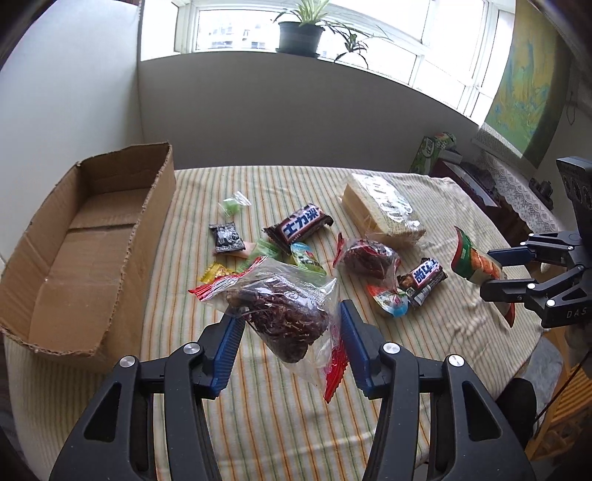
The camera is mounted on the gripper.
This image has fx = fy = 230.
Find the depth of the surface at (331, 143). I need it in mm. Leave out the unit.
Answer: 773
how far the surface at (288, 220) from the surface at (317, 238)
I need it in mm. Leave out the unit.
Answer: 40
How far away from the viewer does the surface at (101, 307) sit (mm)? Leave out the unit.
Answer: 146
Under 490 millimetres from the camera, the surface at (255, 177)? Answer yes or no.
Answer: Yes
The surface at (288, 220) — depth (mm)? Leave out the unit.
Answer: 237
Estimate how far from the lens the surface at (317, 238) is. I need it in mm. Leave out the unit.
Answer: 252
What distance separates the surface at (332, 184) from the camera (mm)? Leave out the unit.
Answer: 334
